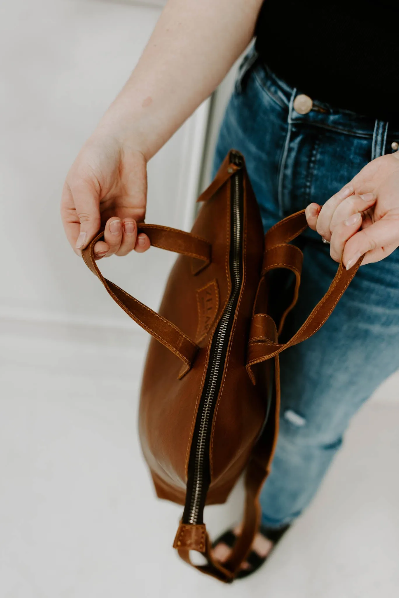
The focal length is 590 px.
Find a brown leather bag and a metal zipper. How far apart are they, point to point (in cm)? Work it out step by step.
Brown leather bag: pixel (216, 357), depth ≈ 43.9 cm
Metal zipper: pixel (215, 367), depth ≈ 43.7 cm
Offset across the image ≈ 0.7 cm
Depth offset = 43.9 - 43.7 = 0.2 cm
Total distance = √(offset across the image² + depth offset²) = √(0.7² + 0.2²) = 0.7 cm
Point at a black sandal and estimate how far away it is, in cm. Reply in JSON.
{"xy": [252, 554], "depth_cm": 80.2}
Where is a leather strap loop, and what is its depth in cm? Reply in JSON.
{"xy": [139, 308], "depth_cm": 43.9}
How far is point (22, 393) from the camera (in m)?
0.949
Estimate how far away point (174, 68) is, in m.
0.493
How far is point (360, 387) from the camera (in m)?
0.605
